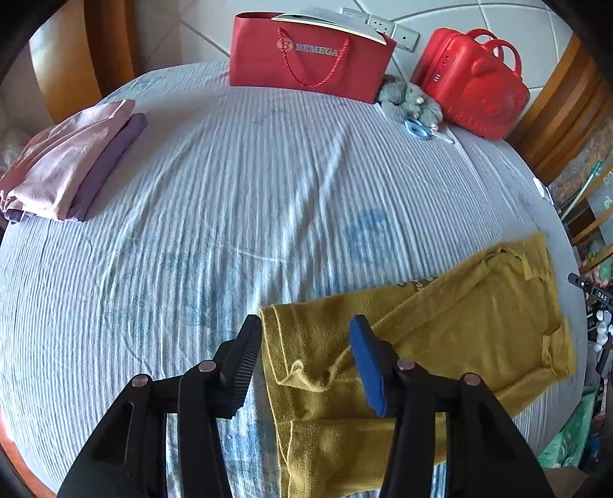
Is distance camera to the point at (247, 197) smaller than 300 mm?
yes
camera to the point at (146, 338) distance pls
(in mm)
I'd say 180 mm.
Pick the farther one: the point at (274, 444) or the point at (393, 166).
The point at (393, 166).
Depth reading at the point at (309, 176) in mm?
282 mm or so.
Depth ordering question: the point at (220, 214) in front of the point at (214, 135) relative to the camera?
yes
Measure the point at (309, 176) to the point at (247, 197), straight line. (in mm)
My estimate is 83 mm.
